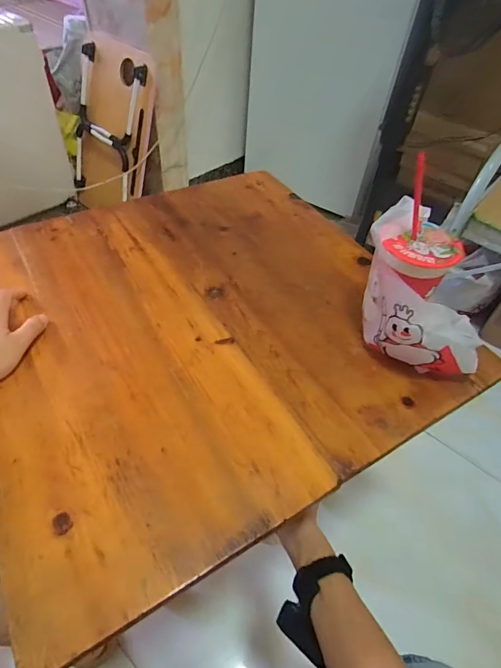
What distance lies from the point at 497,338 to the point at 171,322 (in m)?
1.279

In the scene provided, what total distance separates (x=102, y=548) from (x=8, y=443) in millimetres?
145

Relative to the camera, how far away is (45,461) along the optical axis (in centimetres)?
38.6

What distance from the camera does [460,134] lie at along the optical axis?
1.409 m

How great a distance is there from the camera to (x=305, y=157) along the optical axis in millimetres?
1835

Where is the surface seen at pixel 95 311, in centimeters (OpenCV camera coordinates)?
(-20.3, -3.0, 52.5)

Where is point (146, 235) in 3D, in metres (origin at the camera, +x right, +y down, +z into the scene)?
(-0.167, -0.157, 0.643)

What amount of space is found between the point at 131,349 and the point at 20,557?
0.233 m

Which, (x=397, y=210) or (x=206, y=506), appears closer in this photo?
(x=206, y=506)

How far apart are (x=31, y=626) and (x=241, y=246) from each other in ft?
1.702

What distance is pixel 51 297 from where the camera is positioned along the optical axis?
53.5 cm

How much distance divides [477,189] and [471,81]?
26.04 inches

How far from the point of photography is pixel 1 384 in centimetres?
44.4

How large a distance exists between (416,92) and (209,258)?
828 mm

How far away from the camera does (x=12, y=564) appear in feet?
1.067

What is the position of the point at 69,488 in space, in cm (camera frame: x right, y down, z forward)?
(-16.7, 14.2, 37.1)

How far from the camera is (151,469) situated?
1.274 ft

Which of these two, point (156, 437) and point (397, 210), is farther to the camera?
point (397, 210)

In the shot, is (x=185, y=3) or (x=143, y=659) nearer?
(x=143, y=659)

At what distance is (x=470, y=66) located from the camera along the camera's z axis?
143.4 cm

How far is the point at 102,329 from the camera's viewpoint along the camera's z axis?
0.505 m

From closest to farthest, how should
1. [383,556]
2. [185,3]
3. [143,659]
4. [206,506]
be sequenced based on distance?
[206,506], [143,659], [383,556], [185,3]

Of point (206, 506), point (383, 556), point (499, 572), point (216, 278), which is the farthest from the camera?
point (383, 556)
